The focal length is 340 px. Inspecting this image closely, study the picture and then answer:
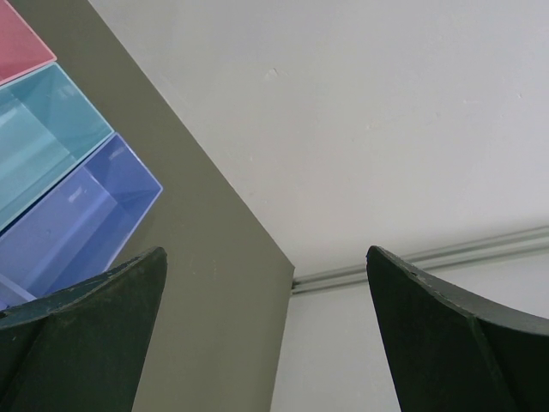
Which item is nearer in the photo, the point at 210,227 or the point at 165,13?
the point at 165,13

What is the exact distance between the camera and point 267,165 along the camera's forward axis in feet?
1.865

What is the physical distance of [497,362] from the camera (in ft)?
0.208

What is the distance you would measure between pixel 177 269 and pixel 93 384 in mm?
365

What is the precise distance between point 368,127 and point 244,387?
0.423 metres

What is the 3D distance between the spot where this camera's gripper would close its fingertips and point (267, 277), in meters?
0.488

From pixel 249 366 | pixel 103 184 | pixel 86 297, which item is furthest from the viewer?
pixel 249 366

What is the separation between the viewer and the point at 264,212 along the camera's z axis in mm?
641

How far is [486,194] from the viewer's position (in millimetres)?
529

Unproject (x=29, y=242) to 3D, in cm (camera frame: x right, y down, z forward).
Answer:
(-21.7, 3.0, 29.5)

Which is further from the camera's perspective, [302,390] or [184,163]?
[302,390]

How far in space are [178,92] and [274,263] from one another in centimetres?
35.3

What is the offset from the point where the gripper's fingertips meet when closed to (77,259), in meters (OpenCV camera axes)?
(-0.183, 0.028, 0.168)

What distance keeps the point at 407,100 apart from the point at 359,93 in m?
0.065

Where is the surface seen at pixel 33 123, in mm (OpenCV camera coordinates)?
(-234, -83, 323)

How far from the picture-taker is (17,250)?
28.5cm

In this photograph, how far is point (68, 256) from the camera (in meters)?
0.321

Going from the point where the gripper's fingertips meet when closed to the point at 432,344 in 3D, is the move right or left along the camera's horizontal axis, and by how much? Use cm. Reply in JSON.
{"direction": "right", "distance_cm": 4.6}

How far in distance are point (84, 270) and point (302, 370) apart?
44.7 centimetres

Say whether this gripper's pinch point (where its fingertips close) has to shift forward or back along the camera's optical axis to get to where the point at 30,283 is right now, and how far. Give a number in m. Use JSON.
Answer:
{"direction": "forward", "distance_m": 0.139}

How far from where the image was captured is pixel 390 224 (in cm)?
60.7

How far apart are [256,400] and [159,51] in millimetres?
530

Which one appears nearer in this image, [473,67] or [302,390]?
[473,67]

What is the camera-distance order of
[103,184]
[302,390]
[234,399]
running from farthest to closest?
[302,390], [234,399], [103,184]

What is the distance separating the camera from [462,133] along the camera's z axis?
0.471 meters

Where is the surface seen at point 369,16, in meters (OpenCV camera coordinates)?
(0.113, -0.229, 0.397)

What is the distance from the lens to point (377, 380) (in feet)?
1.725
